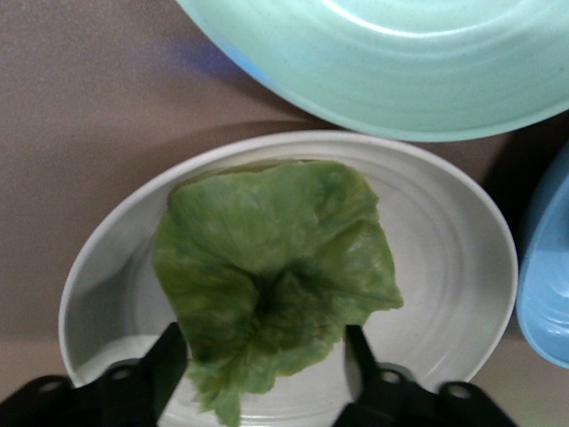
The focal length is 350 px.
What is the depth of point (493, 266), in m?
0.149
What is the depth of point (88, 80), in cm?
11.3
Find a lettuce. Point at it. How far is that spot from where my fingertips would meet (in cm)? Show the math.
Where the fingertips would meet: at (265, 347), depth ≈ 16.4 cm
Lettuce: at (271, 258), depth ≈ 13.5 cm
Forward = object depth - fingertip depth = 13.5 - 16.4 = -2.9 cm
Right of the fingertips ≈ 0.4 cm
Down from the fingertips ≈ -4.6 cm
Distance = √(forward² + right² + down²) = √((-2.9)² + 0.4² + (-4.6)²) = 5.5 cm
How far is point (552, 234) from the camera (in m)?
0.164
